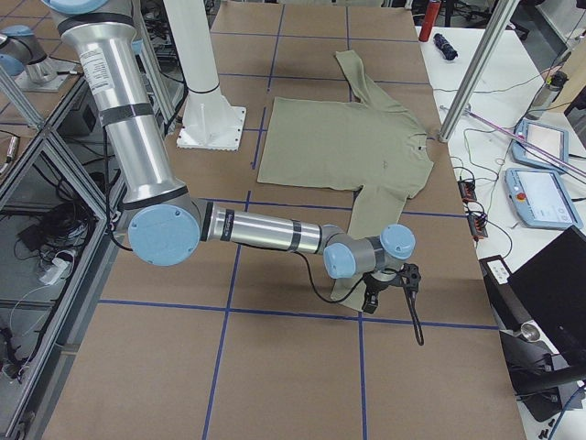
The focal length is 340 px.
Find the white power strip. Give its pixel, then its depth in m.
(50, 276), 1.838 m
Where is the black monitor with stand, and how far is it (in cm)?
(539, 311), 93.0 cm
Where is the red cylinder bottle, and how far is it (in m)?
(430, 15), 1.984 m
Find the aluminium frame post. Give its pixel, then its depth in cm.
(444, 130), 138.4 cm
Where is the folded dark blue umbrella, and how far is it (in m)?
(449, 51), 1.971 m
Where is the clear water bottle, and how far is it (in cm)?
(552, 86), 156.2 cm
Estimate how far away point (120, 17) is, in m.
0.537
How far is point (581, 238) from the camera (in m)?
0.770
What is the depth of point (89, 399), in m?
0.885
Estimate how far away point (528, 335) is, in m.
1.056
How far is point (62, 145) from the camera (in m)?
1.653
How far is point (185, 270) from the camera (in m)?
1.094
